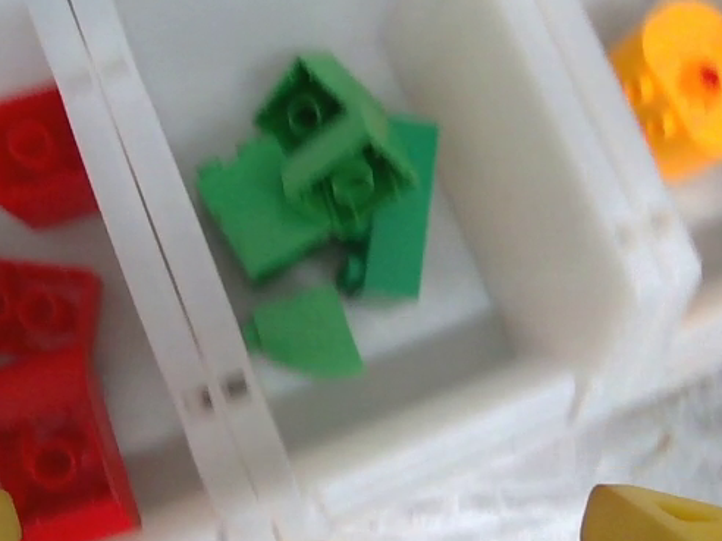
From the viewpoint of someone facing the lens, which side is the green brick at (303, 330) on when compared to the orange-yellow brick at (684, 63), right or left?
Right.
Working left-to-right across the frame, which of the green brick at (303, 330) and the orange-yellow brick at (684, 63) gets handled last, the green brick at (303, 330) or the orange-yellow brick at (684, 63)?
The orange-yellow brick.
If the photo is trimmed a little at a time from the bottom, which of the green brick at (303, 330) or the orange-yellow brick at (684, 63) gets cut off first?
The green brick.
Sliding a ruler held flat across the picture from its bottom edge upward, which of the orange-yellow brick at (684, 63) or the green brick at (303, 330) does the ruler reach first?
The green brick.
